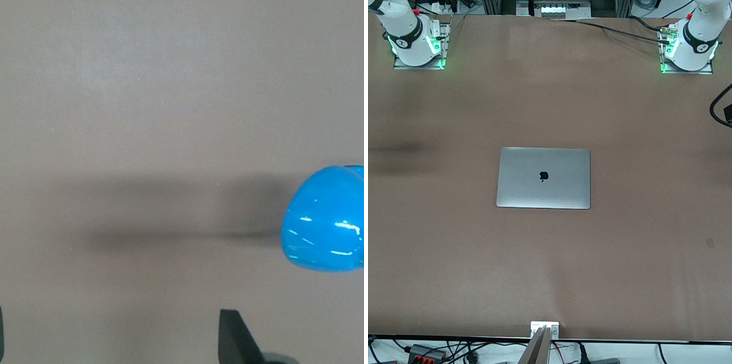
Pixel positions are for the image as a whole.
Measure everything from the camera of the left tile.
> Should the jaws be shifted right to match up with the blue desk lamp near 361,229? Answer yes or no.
Yes.
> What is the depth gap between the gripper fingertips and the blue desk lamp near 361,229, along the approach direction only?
Approx. 16.3 centimeters.
